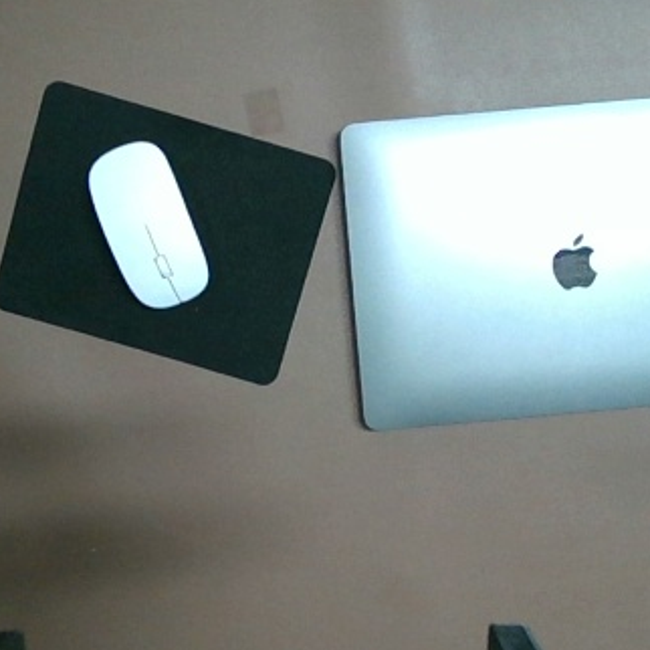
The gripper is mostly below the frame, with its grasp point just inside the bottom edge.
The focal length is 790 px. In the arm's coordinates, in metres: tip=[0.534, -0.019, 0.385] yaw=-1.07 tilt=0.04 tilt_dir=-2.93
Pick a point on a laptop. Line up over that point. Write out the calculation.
Laptop: pixel (562, 259)
Where the gripper would land: (303, 368)
Error right in the picture ~ 0.179 m
Error up in the picture ~ 0.073 m
Picture right, in the arm's axes = (cos(yaw), sin(yaw)) = (cos(-1.07), sin(-1.07)) = (0.480, -0.877)
Picture up, in the arm's axes = (-sin(yaw), cos(yaw)) = (0.877, 0.480)
Move = error right * picture right + error up * picture up = 0.179 * (0.480, -0.877) + 0.073 * (0.877, 0.480) = (0.150, -0.122) m
Target = tip + move = (0.534, -0.019) + (0.150, -0.122) = (0.684, -0.141) m
Length of the move = sqrt(0.150**2 + (-0.122)**2) = 0.193 m
Lined up before the move (within 0.02 m)? 0.193 >= 0.02, so no
